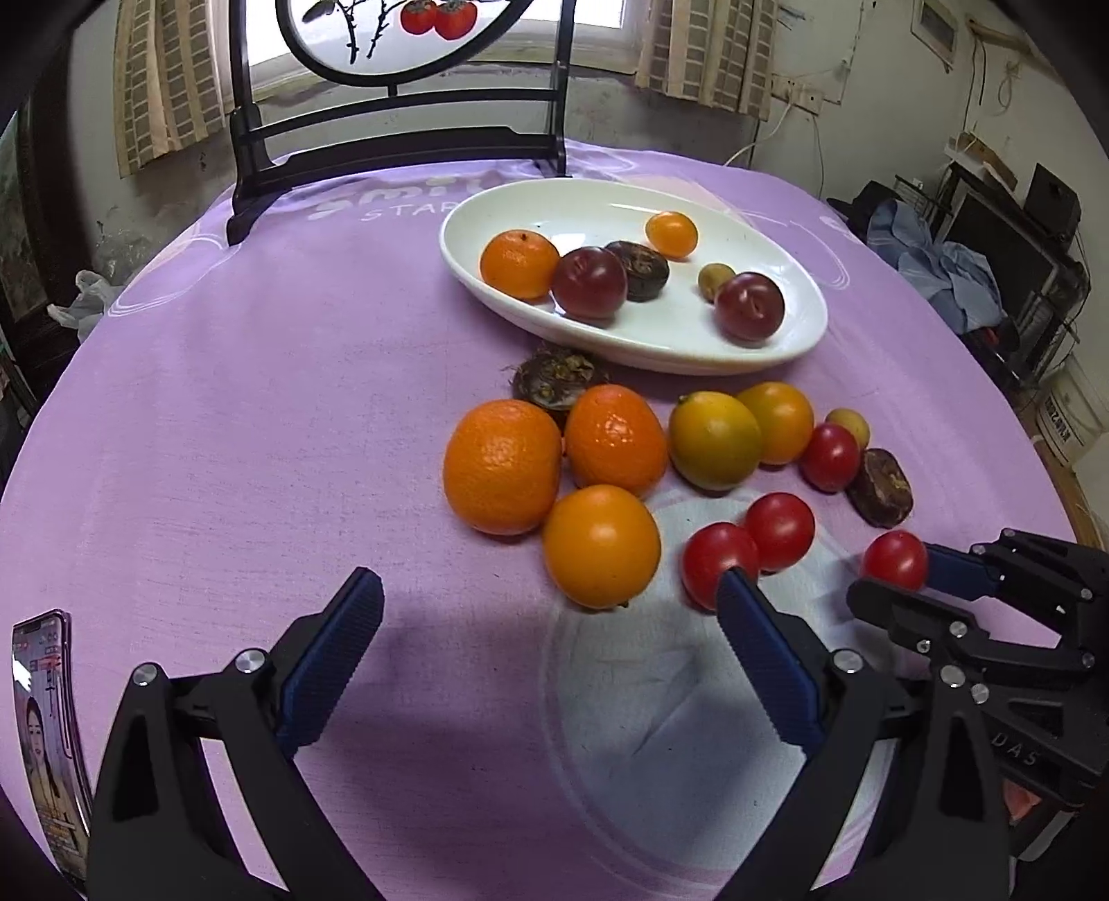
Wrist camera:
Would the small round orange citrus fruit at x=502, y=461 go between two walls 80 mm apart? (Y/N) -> Y
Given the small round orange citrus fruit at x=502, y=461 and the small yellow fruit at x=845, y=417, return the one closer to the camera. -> That would be the small round orange citrus fruit.
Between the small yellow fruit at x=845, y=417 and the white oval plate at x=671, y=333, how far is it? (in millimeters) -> Somewhere around 106 mm.
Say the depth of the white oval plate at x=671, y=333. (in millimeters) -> Roughly 223 mm.
